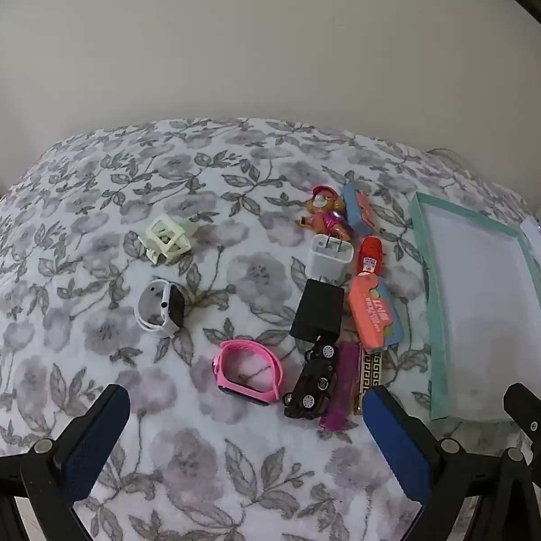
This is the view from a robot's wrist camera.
A person stands opposite the camera, facing it. Is 'reach left from the pink watch' the right advice for getting the black toy car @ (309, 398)? Yes
Suppose the image were accidentally flipped horizontally. Would the pink watch then show up to the left or right of the black toy car? Right
